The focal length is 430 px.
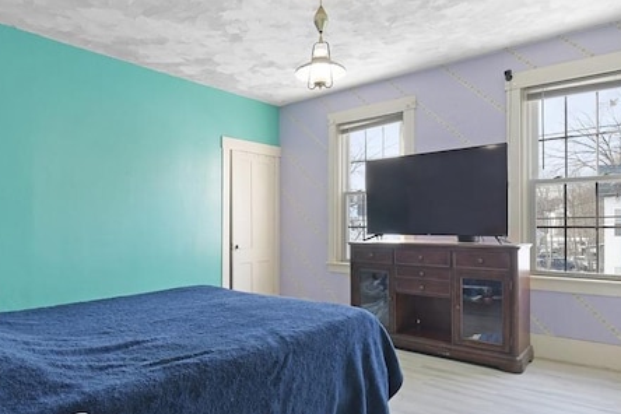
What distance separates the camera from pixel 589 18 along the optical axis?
3.54 metres

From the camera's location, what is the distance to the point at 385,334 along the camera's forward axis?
2.37 metres

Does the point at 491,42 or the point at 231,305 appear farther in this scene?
the point at 491,42

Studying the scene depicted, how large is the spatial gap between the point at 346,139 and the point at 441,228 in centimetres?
178

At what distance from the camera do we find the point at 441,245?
3.84m

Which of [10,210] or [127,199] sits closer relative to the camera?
[10,210]

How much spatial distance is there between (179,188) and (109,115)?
0.99 m

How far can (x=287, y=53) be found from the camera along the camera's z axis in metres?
3.96

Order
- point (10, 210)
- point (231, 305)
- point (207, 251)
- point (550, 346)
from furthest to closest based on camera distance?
point (207, 251)
point (550, 346)
point (10, 210)
point (231, 305)

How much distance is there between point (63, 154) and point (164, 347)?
2.68 m

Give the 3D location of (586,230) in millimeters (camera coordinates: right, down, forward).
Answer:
(2295, 199, 3755)

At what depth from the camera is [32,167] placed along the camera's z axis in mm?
3329

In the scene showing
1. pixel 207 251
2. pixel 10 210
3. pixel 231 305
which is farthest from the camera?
pixel 207 251

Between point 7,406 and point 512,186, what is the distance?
4027 millimetres

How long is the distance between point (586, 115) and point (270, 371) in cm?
355

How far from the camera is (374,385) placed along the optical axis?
7.19 ft

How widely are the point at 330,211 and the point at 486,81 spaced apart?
6.98 ft

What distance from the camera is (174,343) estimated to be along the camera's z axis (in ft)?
5.36

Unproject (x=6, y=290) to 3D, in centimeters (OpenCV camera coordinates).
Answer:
(-233, 64, 312)

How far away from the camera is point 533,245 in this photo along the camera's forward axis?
397 cm

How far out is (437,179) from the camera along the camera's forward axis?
4.05 meters

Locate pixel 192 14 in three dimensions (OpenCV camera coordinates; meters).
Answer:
(-0.89, -1.44, 3.21)
